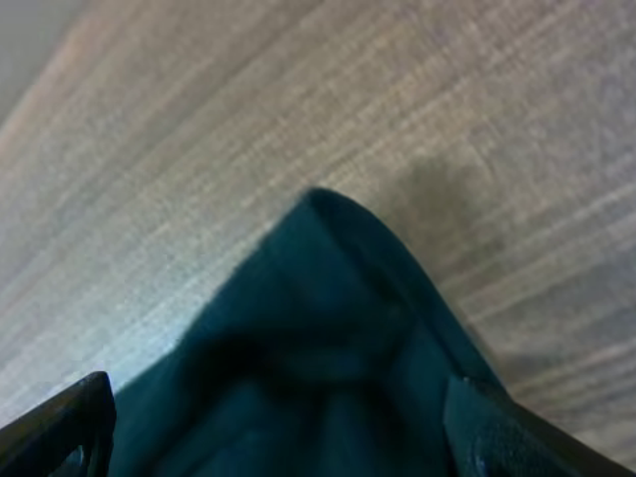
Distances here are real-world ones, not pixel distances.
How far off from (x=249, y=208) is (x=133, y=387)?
83 millimetres

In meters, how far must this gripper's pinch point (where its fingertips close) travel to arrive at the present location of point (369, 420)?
0.03

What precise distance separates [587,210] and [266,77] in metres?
0.10

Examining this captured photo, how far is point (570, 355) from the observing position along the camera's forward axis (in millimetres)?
96

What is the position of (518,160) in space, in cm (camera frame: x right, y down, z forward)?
(4.8, -1.9, 10.6)

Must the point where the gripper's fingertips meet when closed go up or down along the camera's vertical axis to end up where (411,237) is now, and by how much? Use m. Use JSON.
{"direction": "up", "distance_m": 0.035}

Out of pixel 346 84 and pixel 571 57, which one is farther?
pixel 346 84

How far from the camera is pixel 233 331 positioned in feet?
0.44

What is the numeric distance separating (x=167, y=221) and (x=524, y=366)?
12.6 cm

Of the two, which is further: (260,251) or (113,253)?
(113,253)

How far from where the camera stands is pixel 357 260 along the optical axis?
11.9 cm

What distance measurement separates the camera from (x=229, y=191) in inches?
5.83

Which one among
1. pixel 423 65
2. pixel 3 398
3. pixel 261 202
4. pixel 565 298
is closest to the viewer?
pixel 565 298

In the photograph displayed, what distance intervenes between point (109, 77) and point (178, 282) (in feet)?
0.36

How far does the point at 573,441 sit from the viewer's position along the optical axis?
0.220ft

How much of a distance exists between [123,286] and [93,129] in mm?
80

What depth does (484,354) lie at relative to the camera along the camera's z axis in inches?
4.07

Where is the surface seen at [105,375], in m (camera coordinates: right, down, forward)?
(-0.045, 0.029, 0.087)

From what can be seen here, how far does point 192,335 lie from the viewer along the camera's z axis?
145 mm

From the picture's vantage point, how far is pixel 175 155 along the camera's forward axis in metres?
0.16

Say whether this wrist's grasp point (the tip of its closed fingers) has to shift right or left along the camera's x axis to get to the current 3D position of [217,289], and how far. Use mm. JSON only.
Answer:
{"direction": "left", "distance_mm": 28}

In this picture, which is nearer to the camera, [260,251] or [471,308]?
[471,308]

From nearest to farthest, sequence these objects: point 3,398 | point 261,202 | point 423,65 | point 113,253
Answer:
point 423,65, point 261,202, point 113,253, point 3,398

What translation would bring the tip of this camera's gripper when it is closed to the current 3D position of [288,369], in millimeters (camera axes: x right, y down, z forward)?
(-2, 4, 31)

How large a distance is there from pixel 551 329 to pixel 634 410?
0.02m

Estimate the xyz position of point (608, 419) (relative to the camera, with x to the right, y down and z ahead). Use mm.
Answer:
(59, 37, 91)

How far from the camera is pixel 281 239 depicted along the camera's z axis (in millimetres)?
132
